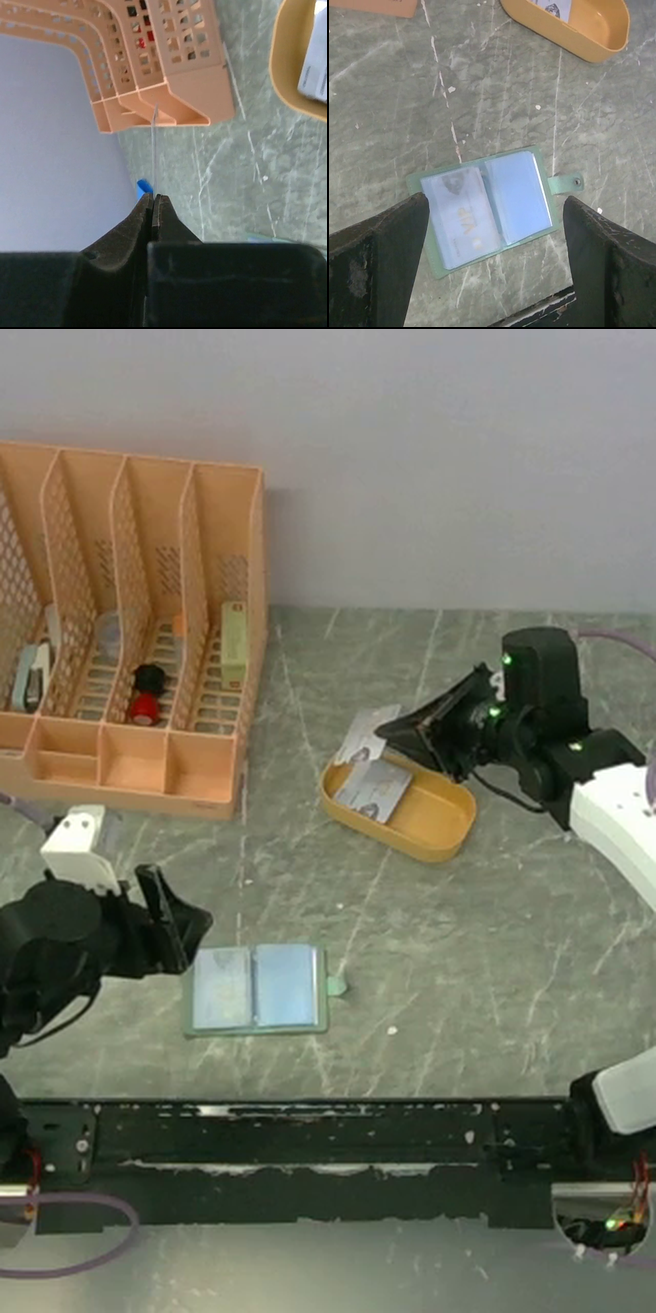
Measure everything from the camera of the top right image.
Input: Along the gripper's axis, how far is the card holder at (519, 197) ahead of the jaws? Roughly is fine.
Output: 10 cm
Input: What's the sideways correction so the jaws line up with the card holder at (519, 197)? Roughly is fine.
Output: right: 2 cm
